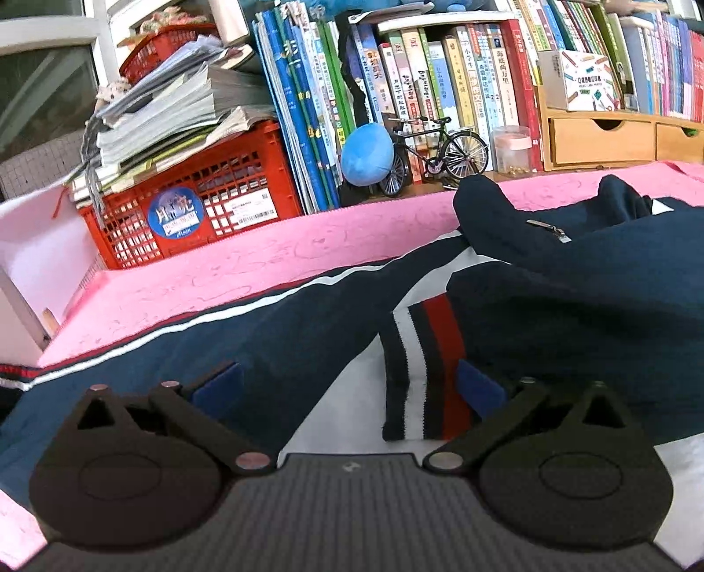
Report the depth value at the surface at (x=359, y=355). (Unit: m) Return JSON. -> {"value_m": 0.167}
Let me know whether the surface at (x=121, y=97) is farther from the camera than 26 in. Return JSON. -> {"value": false}
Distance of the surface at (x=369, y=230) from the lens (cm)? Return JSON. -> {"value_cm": 33.3}
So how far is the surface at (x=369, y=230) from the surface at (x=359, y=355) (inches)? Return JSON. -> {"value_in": 7.5}
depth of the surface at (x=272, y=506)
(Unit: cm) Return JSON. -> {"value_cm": 4.6}
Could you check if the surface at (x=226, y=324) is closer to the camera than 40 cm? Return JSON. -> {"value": true}
